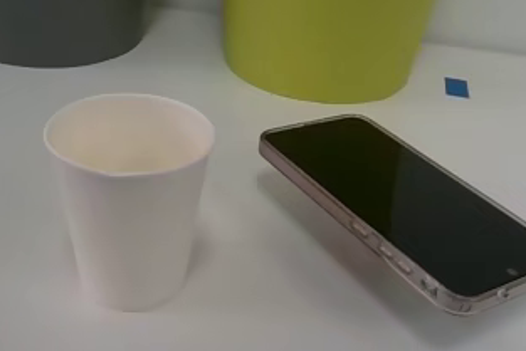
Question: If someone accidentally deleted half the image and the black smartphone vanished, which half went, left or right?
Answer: right

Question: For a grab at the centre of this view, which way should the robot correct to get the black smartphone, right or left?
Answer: right

